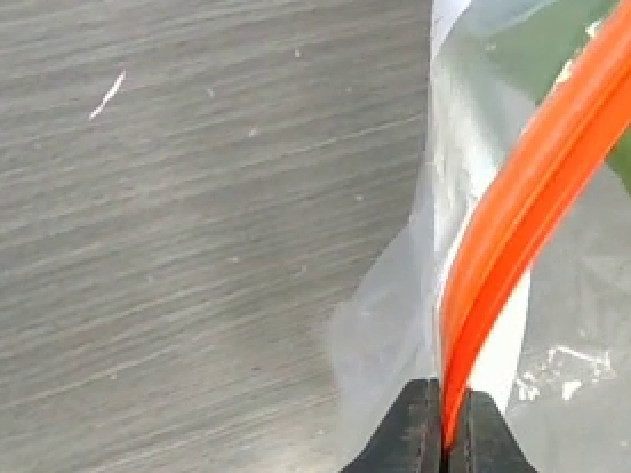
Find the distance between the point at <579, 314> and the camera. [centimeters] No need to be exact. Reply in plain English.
Looking through the camera, the point at <579, 314> is about 41 centimeters away.
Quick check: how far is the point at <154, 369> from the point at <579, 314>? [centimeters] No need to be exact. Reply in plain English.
Between the point at <154, 369> and the point at <579, 314>, the distance is 19 centimeters.
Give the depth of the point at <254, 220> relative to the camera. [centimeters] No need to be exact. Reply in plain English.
Seen from the camera, the point at <254, 220> lies at a depth of 40 centimeters.
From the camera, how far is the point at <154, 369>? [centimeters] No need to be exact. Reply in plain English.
Relative to the camera, the point at <154, 369> sits at a depth of 38 centimeters.
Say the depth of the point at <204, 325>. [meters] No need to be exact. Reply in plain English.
The depth of the point at <204, 325> is 0.39 meters.
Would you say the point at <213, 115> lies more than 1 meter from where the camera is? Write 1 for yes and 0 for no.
0
